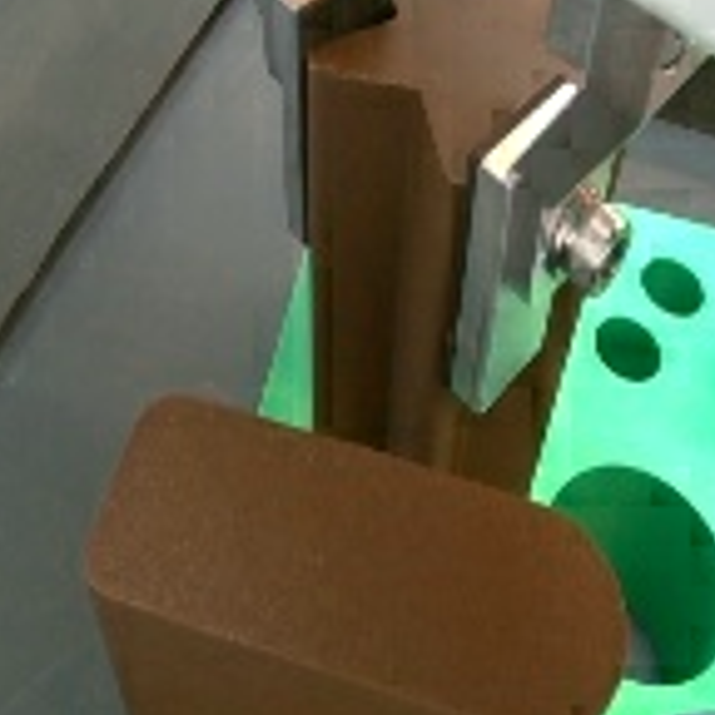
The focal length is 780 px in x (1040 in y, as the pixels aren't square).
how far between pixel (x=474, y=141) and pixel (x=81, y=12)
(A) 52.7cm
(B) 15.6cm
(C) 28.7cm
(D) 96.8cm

C

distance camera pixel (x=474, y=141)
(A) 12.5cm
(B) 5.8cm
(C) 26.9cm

A

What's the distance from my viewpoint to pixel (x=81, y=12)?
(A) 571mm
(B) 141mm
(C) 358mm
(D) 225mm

C

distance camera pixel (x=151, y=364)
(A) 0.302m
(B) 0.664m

A

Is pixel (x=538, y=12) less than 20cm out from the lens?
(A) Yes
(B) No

A

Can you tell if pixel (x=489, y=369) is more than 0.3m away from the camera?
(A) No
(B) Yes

A

